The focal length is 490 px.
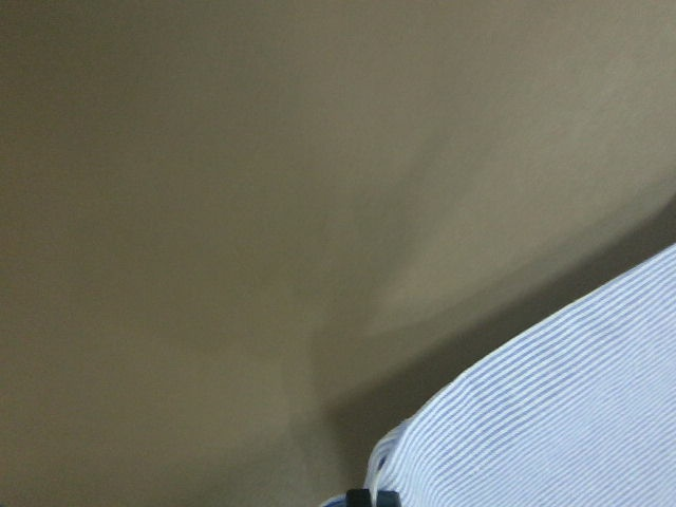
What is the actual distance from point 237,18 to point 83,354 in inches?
5.31

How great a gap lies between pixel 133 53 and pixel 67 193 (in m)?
0.056

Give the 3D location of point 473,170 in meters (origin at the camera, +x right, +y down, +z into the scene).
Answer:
(0.053, -0.034, 0.194)

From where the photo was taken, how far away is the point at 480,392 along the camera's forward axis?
0.600 ft

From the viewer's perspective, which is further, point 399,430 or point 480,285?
point 480,285

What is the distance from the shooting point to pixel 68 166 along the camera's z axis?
0.574 feet

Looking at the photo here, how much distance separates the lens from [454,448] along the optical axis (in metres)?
0.182

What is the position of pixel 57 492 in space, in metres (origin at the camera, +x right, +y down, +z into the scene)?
(-0.106, 0.089, 0.184)

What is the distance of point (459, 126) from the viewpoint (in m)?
0.192

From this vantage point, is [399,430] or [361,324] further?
[361,324]

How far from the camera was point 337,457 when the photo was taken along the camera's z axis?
7.72 inches

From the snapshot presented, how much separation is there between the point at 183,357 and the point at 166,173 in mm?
69

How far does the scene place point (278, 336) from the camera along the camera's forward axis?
0.189 m

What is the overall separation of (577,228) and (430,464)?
11.0 cm

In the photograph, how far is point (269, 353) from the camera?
18.9cm

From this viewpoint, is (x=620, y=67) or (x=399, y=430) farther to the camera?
(x=620, y=67)

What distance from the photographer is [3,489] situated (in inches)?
7.13

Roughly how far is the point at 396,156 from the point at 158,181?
0.089 metres

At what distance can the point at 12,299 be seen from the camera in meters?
0.176

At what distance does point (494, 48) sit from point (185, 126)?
122 mm

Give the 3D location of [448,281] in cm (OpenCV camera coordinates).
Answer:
(4.4, 1.0, 19.6)
